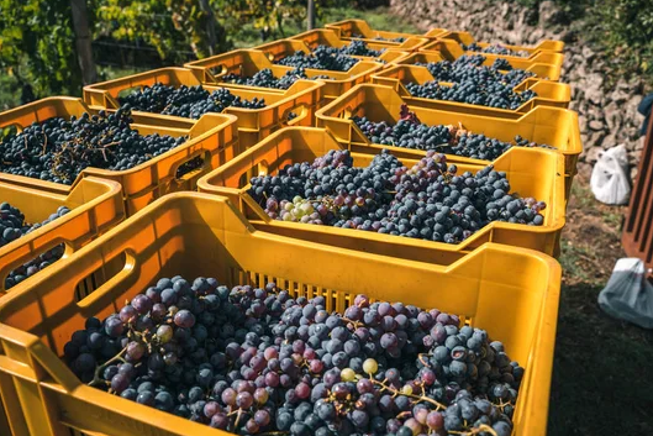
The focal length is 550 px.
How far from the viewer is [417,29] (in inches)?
548

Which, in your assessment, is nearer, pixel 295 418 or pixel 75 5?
pixel 295 418

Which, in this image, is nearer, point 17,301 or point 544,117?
point 17,301

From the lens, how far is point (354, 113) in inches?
120

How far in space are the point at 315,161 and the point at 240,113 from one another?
0.54m

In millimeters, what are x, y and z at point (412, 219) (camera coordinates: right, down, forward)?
(286, 4, 1814)

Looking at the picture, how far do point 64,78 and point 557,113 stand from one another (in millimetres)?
4754

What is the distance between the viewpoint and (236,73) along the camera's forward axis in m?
3.95

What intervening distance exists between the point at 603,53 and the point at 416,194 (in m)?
6.11

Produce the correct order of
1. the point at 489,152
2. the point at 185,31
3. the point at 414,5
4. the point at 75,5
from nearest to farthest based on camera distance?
the point at 489,152
the point at 75,5
the point at 185,31
the point at 414,5

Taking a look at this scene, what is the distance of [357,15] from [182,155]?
15202mm

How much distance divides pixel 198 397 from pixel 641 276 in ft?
11.3

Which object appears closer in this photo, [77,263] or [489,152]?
[77,263]

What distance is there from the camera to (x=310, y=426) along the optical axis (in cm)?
114

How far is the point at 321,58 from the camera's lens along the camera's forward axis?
4.14 meters

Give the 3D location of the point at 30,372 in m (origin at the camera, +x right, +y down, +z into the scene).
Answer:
(-0.55, 0.29, 1.02)

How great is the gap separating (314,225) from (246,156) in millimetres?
534

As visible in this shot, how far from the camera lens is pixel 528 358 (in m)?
1.31

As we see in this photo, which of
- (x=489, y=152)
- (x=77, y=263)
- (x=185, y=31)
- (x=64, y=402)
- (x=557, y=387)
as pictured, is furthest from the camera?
(x=185, y=31)

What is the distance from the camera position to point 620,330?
3.57 m

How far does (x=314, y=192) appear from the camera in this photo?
6.61 ft

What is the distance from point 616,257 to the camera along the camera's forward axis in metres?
4.42

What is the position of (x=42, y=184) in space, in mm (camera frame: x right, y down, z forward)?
(-1029, -121, 1978)
